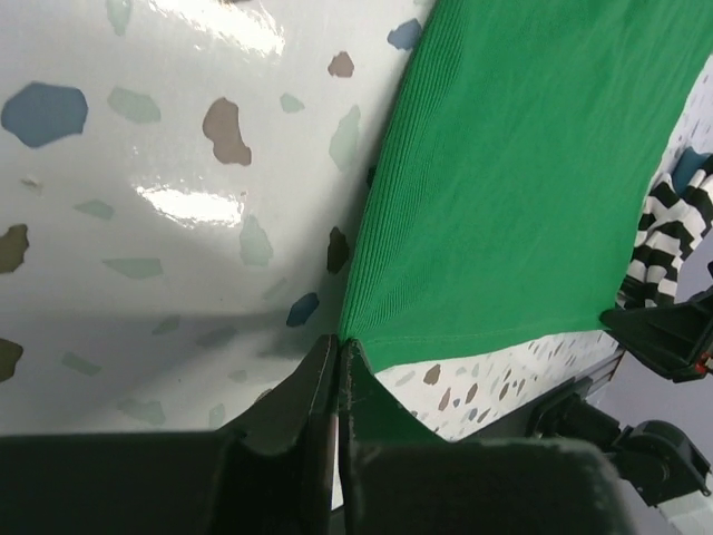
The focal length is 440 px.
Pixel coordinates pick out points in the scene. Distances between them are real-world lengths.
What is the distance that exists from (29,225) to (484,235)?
19.6 cm

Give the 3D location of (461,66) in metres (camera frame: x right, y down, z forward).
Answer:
(0.037, -0.078, 0.164)

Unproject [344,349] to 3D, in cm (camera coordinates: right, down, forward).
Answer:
(-0.5, 2.3, 12.6)

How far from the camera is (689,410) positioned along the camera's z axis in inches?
27.58

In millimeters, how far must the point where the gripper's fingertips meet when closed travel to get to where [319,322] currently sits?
30

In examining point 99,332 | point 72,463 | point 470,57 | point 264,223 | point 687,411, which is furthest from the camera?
point 687,411

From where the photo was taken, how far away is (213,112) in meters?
0.113

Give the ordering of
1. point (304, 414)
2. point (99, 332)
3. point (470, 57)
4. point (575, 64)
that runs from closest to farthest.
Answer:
point (304, 414) → point (99, 332) → point (470, 57) → point (575, 64)

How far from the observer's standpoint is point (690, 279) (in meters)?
0.695

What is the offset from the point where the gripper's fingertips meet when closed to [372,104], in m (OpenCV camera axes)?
(0.011, -0.082, 0.000)

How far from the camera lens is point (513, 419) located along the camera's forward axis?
44.4 cm

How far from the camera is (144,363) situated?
129 millimetres

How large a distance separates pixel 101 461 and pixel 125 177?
0.296ft

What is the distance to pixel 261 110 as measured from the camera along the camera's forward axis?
0.122 metres

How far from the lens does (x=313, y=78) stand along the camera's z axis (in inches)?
5.08

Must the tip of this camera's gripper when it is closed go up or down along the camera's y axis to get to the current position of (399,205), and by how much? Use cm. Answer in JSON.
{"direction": "up", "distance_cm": 5.0}

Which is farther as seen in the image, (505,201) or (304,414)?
(505,201)

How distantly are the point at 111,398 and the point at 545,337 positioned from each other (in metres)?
0.372

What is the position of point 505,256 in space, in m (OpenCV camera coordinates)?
(0.086, -0.009, 0.262)

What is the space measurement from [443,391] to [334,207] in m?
0.183

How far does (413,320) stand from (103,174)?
15.1 cm

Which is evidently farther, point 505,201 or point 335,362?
point 505,201

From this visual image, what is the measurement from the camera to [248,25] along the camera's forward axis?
0.110 meters

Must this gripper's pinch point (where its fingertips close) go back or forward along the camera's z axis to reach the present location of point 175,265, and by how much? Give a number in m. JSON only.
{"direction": "back", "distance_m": 0.025}

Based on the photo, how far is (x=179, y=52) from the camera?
0.102m

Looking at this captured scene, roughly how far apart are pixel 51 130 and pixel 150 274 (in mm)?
42

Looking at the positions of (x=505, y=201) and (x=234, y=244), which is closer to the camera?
(x=234, y=244)
